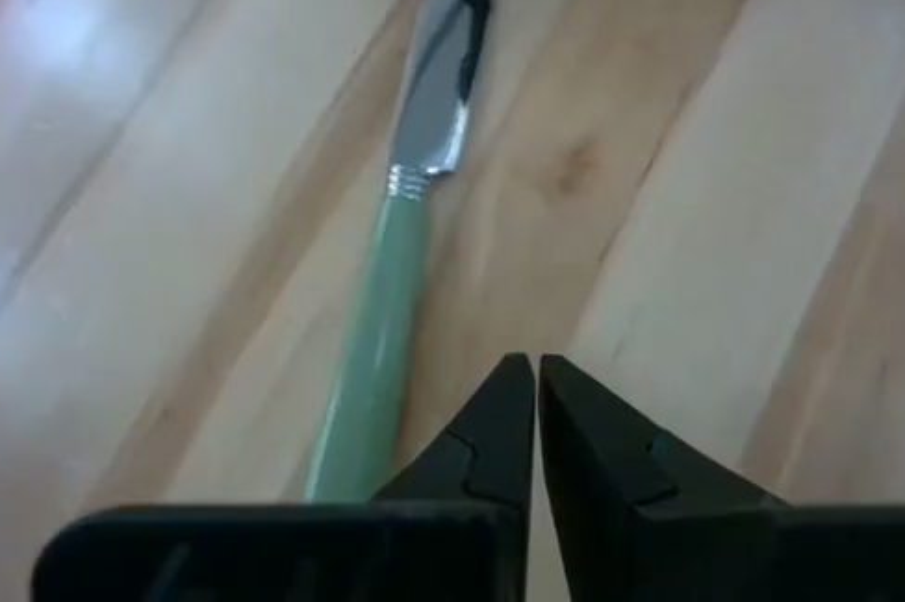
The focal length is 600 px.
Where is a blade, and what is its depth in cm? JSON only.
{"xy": [457, 10], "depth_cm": 16.0}
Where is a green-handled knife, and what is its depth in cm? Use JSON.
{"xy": [356, 441], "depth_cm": 13.7}
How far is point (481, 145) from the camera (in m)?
0.155
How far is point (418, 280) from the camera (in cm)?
14.8
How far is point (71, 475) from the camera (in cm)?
15.2
